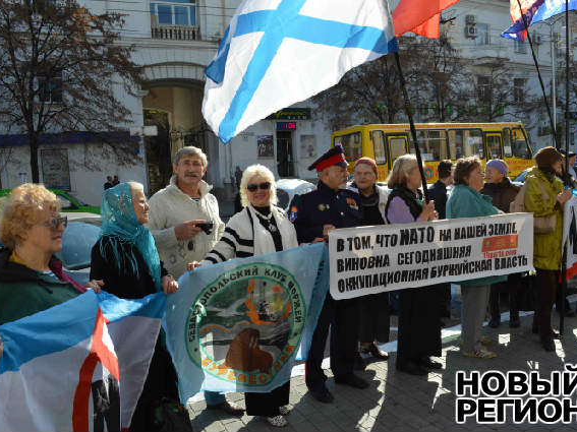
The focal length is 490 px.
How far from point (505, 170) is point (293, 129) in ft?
73.8

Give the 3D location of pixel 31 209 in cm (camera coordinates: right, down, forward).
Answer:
(-129, -3, 249)

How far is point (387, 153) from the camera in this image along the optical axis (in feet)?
59.5

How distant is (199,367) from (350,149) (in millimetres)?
16361

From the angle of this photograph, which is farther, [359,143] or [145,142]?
[145,142]

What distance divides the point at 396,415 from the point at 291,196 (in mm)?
5958

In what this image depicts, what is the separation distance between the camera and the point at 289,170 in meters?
28.7

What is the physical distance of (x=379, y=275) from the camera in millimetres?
4026

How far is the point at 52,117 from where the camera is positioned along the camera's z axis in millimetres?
16912

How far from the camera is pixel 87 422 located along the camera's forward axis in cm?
249

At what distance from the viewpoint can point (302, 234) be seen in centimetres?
414

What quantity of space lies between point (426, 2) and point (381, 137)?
44.1ft

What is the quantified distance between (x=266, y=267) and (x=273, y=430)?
47.9 inches

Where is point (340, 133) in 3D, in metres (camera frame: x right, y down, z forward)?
(2.15, -3.40, 20.20)

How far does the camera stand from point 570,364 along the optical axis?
4520mm

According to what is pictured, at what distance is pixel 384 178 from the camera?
1752 centimetres

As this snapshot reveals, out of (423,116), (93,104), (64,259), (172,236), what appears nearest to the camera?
(172,236)

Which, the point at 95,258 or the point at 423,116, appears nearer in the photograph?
the point at 95,258

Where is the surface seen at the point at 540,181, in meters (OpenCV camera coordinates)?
(2.56, -0.35, 4.93)

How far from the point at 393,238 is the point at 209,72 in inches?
80.1

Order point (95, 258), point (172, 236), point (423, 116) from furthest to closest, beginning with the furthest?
point (423, 116) > point (172, 236) > point (95, 258)

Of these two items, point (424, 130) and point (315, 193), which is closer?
point (315, 193)

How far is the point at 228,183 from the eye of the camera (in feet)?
86.1
